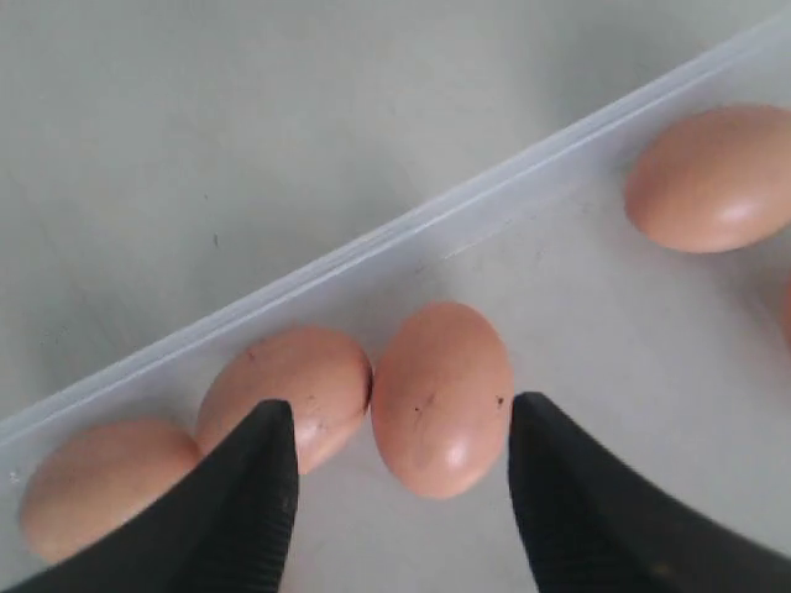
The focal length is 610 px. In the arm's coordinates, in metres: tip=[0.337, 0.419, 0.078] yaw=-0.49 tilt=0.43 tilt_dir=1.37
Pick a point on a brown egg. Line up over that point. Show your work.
Brown egg: pixel (443, 382)
Going straight down, the gripper lands at: (418, 404)
Gap right in the picture ~ 0.007 m
Gap up in the picture ~ 0.006 m
Picture right, in the arm's axes = (cos(yaw), sin(yaw)) = (cos(-0.49), sin(-0.49)) = (0.882, -0.471)
Picture up, in the arm's axes = (-sin(yaw), cos(yaw)) = (0.471, 0.882)
Move = gap right * picture right + gap up * picture up = 0.007 * (0.882, -0.471) + 0.006 * (0.471, 0.882) = (0.009, 0.002) m
New position = tip + move = (0.337, 0.419) + (0.009, 0.002) = (0.346, 0.421) m
Distance to move = sqrt(0.009**2 + 0.002**2) = 0.009 m
Already lined up (within 0.02 m)? 0.009 < 0.02, so yes
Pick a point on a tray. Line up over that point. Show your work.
Tray: pixel (655, 345)
Going straight down, the gripper lands at: (418, 404)
Gap right in the picture ~ 0.078 m
Gap up in the picture ~ 0.015 m
Picture right, in the arm's axes = (cos(yaw), sin(yaw)) = (cos(-0.49), sin(-0.49)) = (0.882, -0.471)
Picture up, in the arm's axes = (-sin(yaw), cos(yaw)) = (0.471, 0.882)
Move = gap right * picture right + gap up * picture up = 0.078 * (0.882, -0.471) + 0.015 * (0.471, 0.882) = (0.076, -0.024) m
New position = tip + move = (0.337, 0.419) + (0.076, -0.024) = (0.413, 0.395) m
Distance to move = sqrt(0.076**2 + (-0.024)**2) = 0.080 m
Already lined up (within 0.02 m)? 0.080 >= 0.02, so no
